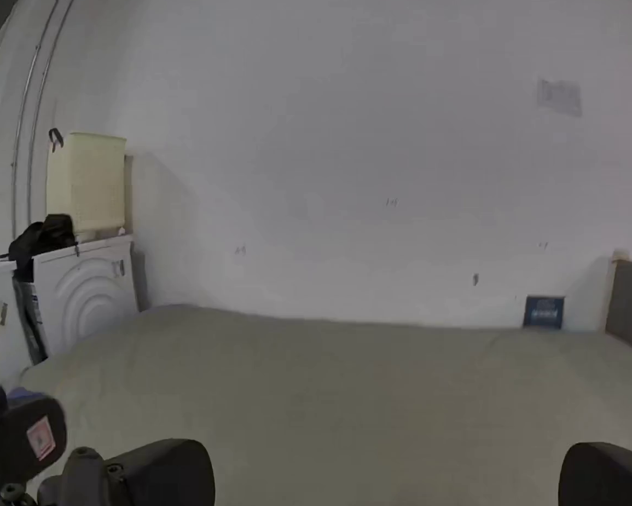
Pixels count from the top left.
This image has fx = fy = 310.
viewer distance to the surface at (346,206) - 46.2 inches.
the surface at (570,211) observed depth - 35.8 inches.
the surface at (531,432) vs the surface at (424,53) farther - The surface at (424,53).
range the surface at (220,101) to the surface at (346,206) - 30.1 inches.
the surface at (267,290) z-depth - 51.5 inches.
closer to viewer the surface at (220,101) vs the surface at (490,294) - The surface at (490,294).
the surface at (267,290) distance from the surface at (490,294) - 35.7 inches.
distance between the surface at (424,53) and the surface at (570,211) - 33.4 inches.
